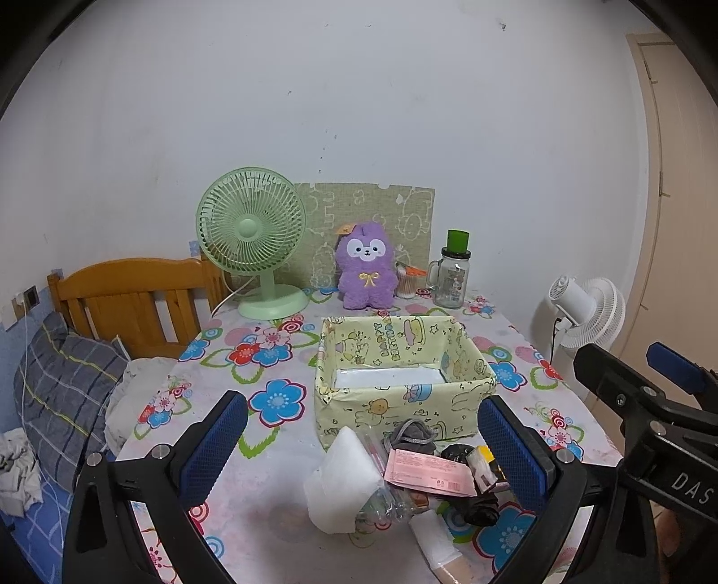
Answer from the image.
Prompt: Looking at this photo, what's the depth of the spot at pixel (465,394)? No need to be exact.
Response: 0.27 metres

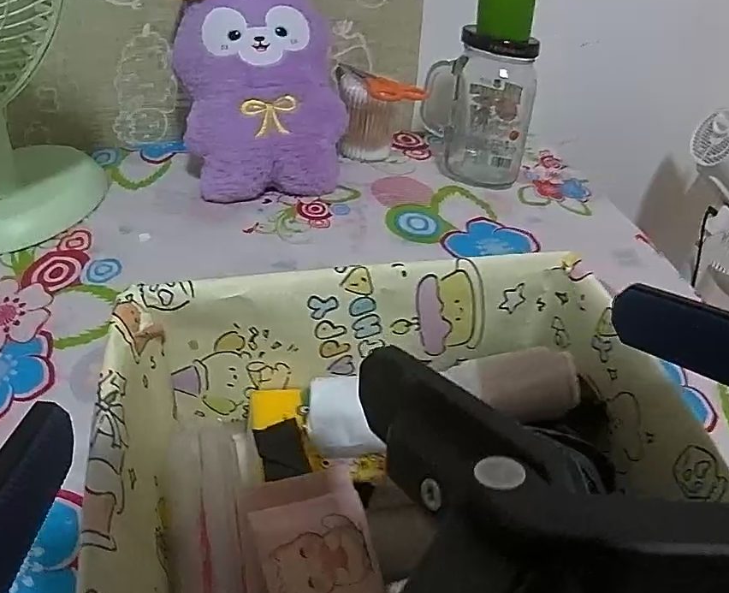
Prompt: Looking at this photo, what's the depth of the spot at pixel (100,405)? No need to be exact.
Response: 0.14 metres

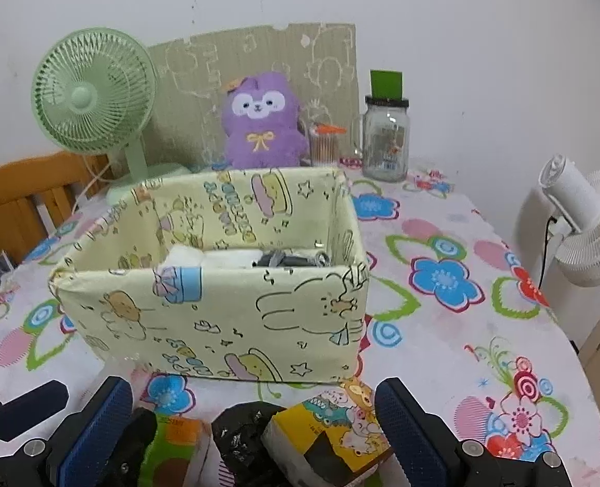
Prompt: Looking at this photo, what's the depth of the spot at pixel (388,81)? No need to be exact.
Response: 0.44 metres

